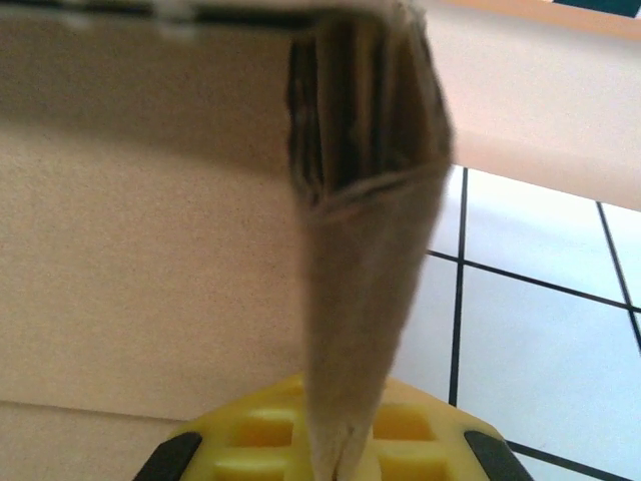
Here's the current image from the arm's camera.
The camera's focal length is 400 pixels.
Q: How far does the camera sit from the spot at pixel (605, 211)? [metres]
A: ~0.284 m
Q: what is distance of the spot at pixel (466, 339) to the camera
[metres]
A: ~0.203 m
Q: What is the depth value of the spot at pixel (437, 35)? [metres]
A: ~0.258 m
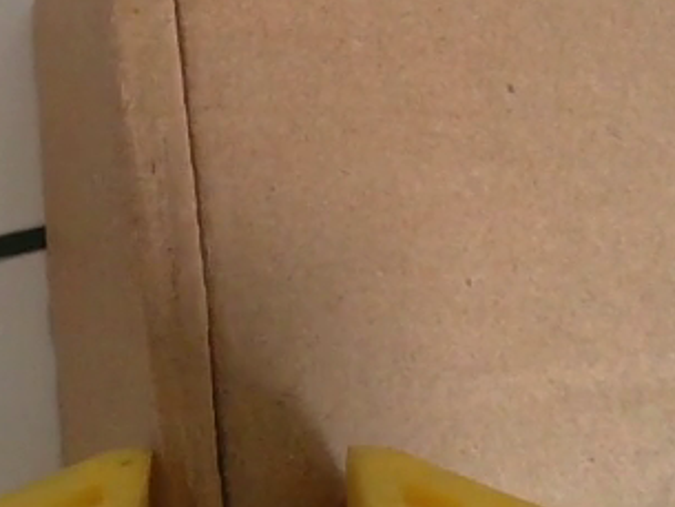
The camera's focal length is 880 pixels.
Q: How far does the camera sit from the spot at pixel (532, 116)? [metres]
A: ~0.127 m
Q: what is distance of the spot at pixel (49, 268) to the camera
[metres]
A: ~0.132 m
Q: What is the depth value of the spot at pixel (304, 441)? [metres]
A: ~0.098 m
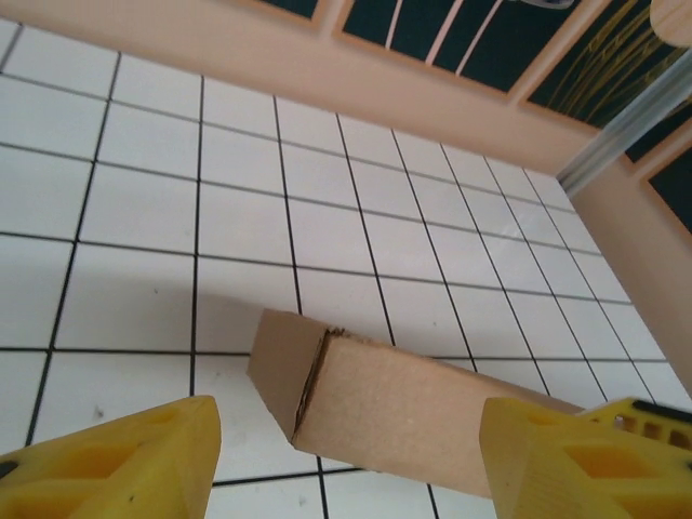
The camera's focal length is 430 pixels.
Q: How far does the camera sit from the spot at pixel (410, 329)? [metres]
A: ~0.466 m
Q: what is distance of the spot at pixel (573, 441) to the camera
[metres]
A: ~0.071 m
Q: What is the depth value of the spot at pixel (545, 437)? [metres]
A: ~0.072 m
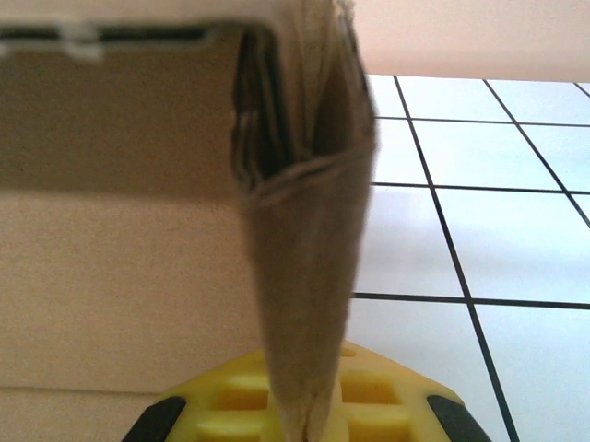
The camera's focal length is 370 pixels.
Q: How far does the camera sit from the spot at pixel (509, 170)? [metres]
A: ~0.285 m
Q: what is distance of the spot at pixel (72, 360) to the camera
[metres]
A: ~0.135 m
Q: What is the depth value of the spot at pixel (508, 92)? [metres]
A: ~0.381 m
